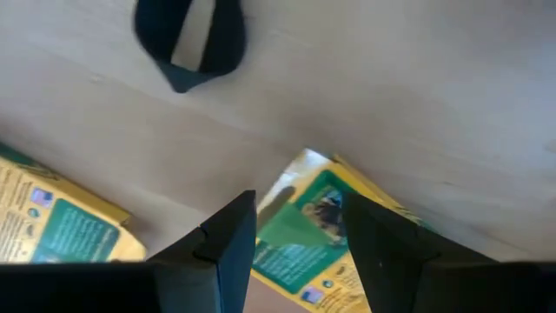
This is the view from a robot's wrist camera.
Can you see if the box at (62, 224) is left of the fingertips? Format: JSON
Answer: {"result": true}
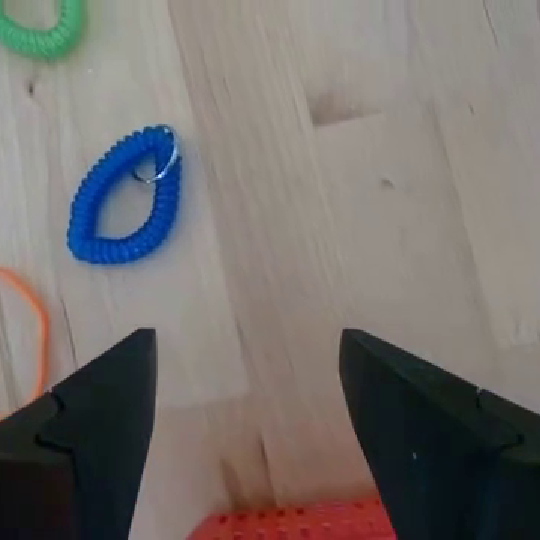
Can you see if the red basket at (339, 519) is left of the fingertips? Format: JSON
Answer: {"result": false}
